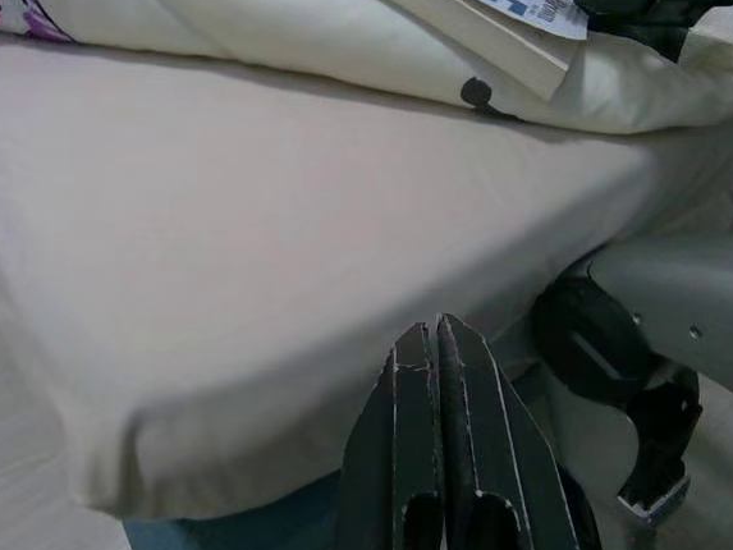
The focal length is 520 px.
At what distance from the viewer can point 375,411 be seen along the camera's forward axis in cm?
8.4

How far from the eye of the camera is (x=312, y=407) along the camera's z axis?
21.9 centimetres

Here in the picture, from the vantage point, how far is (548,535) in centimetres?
6.4

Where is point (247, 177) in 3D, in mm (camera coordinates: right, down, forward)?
(-59, -49, 261)

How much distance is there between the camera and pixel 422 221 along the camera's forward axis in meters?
0.254

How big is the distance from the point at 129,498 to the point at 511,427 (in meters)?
0.179

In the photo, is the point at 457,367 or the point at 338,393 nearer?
the point at 457,367

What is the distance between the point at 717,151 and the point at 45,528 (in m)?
0.701

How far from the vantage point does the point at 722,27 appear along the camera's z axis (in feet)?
0.937

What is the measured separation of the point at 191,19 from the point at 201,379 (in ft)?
0.699

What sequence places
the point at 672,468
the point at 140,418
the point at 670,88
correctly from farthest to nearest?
the point at 672,468 > the point at 670,88 > the point at 140,418

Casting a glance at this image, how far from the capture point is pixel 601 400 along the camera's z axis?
0.321m

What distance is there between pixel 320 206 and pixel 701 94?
0.717ft

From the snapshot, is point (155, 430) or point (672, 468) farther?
point (672, 468)

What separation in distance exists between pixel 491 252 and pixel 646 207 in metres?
0.132

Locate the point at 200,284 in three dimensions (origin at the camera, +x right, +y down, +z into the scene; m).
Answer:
(-0.071, 0.004, 0.222)

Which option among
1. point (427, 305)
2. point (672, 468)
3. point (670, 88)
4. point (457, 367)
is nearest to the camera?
point (457, 367)

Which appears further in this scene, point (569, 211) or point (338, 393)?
point (569, 211)

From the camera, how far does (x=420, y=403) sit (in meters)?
0.081

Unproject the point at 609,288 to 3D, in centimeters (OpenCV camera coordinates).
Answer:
(14.3, 0.8, 30.4)

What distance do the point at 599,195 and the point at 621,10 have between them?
3.69 inches

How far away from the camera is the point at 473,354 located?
8.6cm

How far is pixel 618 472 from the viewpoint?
36.0cm
